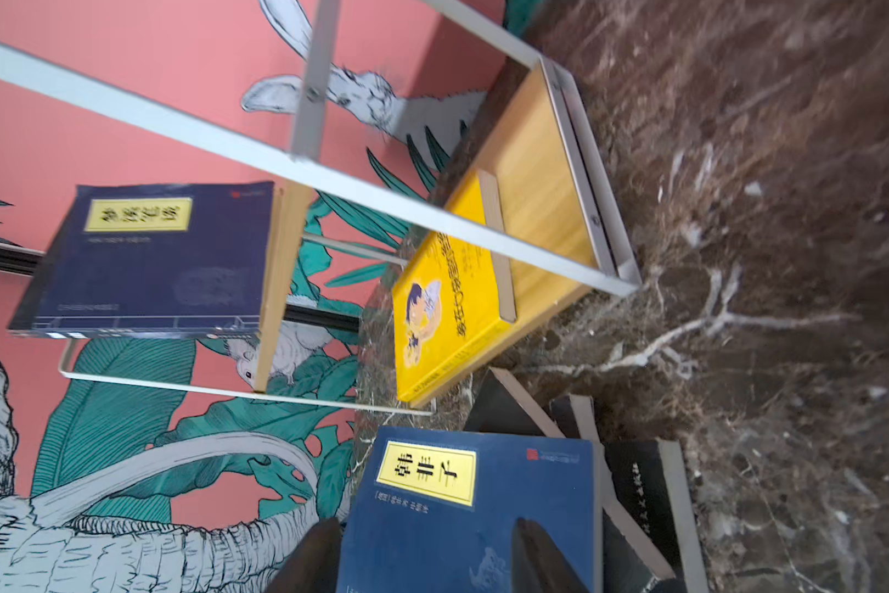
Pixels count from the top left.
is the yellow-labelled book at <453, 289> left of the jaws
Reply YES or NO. NO
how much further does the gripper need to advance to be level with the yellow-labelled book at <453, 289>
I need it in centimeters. That'd be 26.2 centimeters.
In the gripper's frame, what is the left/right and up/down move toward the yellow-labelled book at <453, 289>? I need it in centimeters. It's 2.8 centimeters to the right and 4.0 centimeters down.
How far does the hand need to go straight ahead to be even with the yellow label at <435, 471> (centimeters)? 12.4 centimeters more.
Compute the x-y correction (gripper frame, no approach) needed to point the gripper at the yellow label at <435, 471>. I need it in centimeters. The in-plane displacement from the gripper axis to the yellow label at <435, 471> amounts to 0.8 centimeters to the right and 11.2 centimeters down.
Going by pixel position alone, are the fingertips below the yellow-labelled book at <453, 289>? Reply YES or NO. YES.
